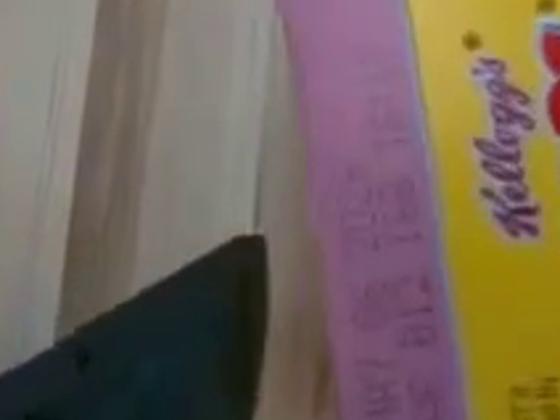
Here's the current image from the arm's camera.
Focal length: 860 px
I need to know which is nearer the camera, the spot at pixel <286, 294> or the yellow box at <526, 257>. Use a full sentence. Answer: Looking at the spot at pixel <286, 294> and the yellow box at <526, 257>, the camera sits closer to the yellow box at <526, 257>.
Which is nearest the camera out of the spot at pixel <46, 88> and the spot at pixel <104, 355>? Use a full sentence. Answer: In the depth comparison of the spot at pixel <46, 88> and the spot at pixel <104, 355>, the closer one is the spot at pixel <104, 355>.
